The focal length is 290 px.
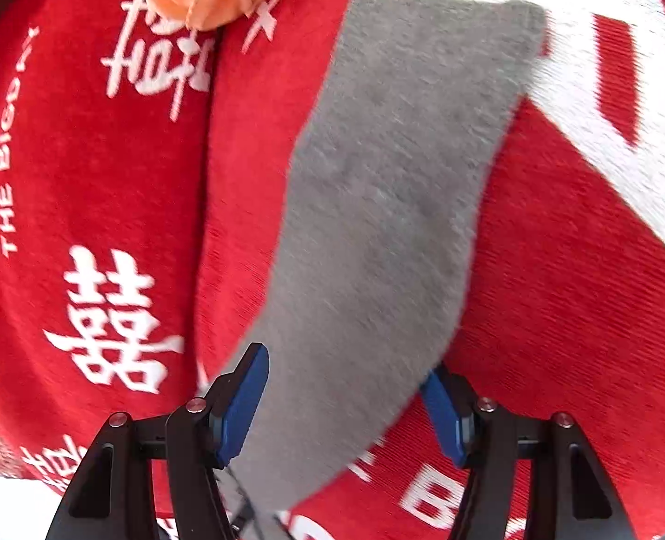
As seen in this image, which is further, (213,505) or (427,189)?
(427,189)

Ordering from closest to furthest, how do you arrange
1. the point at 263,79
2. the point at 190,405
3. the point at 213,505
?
the point at 213,505
the point at 190,405
the point at 263,79

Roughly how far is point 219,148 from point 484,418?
0.911 ft

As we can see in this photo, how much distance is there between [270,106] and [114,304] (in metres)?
0.277

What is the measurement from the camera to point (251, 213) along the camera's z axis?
0.644 ft

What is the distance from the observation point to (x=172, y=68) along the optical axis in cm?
21.3

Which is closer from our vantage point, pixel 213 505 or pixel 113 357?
pixel 213 505

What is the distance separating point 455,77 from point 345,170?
5.8 cm

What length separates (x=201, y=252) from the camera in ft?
1.027

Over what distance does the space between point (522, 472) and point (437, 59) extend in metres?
0.161

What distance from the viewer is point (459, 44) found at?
6.6cm

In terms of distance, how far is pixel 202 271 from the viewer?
30.9 cm

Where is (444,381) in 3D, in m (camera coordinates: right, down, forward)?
(0.037, 0.037, 0.086)

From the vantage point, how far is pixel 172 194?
0.889ft

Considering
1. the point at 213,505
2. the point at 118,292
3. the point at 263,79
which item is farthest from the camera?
the point at 118,292

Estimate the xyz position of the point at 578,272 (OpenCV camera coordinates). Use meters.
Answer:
(0.068, 0.000, 0.059)

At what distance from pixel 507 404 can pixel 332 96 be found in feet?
0.462

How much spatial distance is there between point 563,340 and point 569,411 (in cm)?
2.7

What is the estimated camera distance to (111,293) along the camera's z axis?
0.850ft

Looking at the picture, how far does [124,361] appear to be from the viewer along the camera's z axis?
11.31 inches

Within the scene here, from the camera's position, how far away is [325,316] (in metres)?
0.139

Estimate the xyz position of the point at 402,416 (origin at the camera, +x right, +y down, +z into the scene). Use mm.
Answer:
(32, 68, 119)

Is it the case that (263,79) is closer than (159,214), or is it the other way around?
(263,79)
